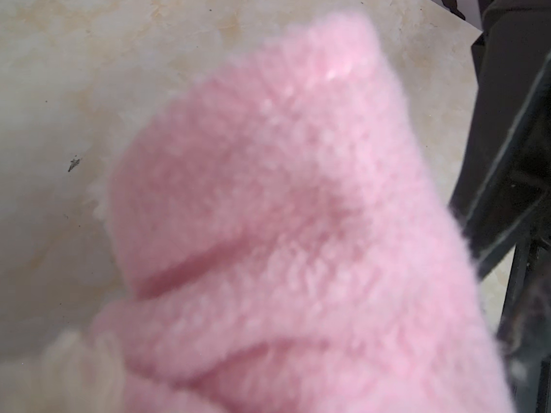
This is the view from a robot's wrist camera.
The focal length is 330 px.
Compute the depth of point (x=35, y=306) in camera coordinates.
About 27.2 centimetres.

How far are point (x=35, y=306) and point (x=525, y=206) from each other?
It comes to 31.7 centimetres.

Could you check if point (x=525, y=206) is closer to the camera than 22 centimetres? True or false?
true

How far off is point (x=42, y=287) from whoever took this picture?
Estimated at 27.8 centimetres.

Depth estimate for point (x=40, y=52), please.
37.0 centimetres from the camera.

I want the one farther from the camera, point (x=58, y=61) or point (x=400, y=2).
Point (x=400, y=2) is further away.

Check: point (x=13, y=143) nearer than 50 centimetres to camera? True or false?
true

